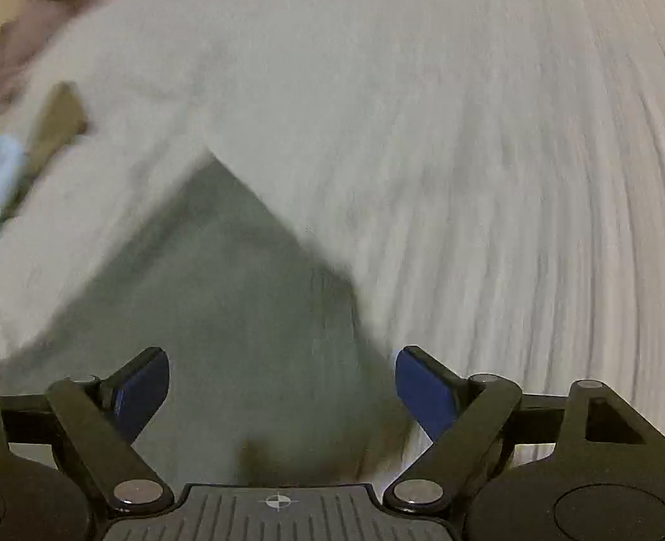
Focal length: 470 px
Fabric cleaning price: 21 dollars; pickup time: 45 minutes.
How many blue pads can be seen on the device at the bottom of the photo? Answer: There are two blue pads.
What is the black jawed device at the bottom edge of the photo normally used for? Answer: Gripping and picking up objects
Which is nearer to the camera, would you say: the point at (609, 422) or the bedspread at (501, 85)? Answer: The point at (609, 422).
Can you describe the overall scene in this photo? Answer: A gripper with dark jaws is held over a pale, ridged fabric surface. A grey-green cloth lies on the fabric in front of the gripper, and a few blurry items are at the upper left. The picture is slightly out of focus.
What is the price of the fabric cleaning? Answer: The fabric cleaning costs 21 dollars.
